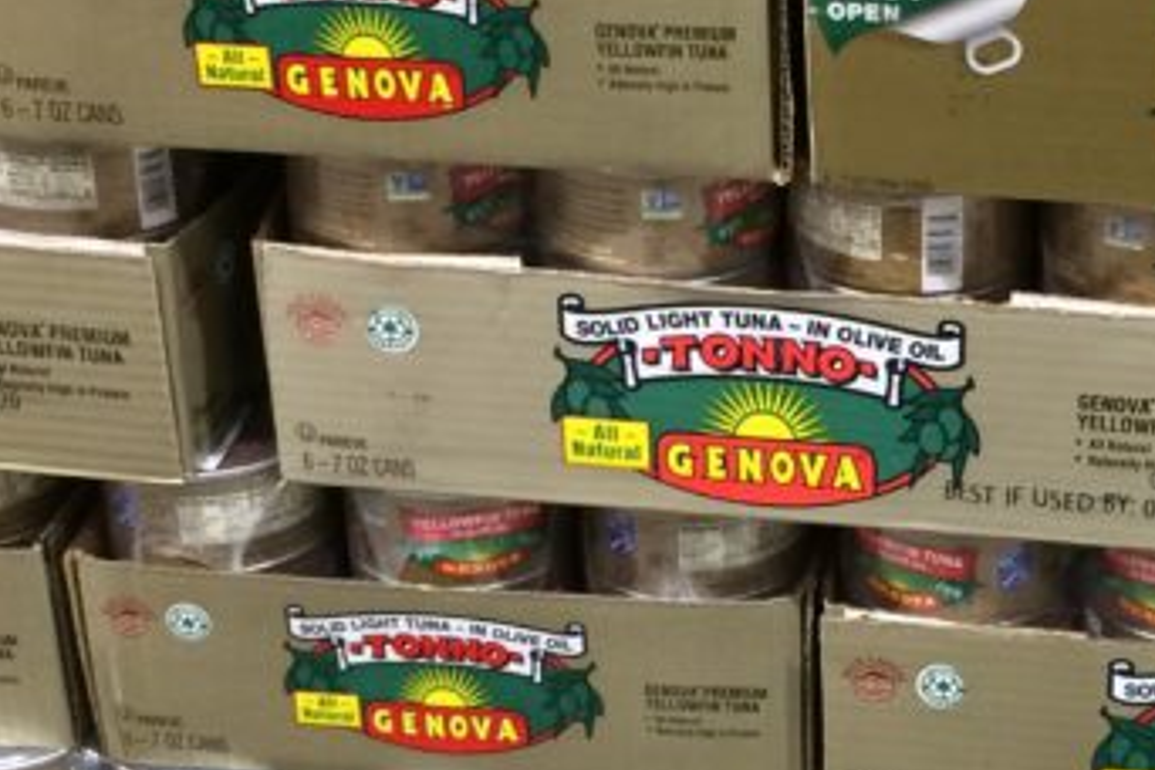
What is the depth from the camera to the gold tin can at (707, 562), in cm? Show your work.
Edges: (583, 553), (804, 565)
True size across the line of sight ≈ 8.3 cm
Size in pixels = √((804 − 583)² + (565 − 553)²) = 221 px
Focal length ≈ 2890 px
Depth = focal length × true size ÷ size in pixels = 2890 × 8.3 ÷ 221 = 108.5 cm
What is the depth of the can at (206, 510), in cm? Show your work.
Edges: (103, 510), (332, 510)
True size across the line of sight ≈ 8.6 cm
Size in pixels = 332 − 103 = 229 px
Depth = focal length × true size ÷ size in pixels = 2890 × 8.6 ÷ 229 = 108.5 cm
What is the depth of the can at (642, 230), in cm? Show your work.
Edges: (533, 220), (778, 235)
True size across the line of sight ≈ 8.7 cm
Size in pixels = √((778 − 533)² + (235 − 220)²) = 245 px
Depth = focal length × true size ÷ size in pixels = 2890 × 8.7 ÷ 245 = 102.6 cm
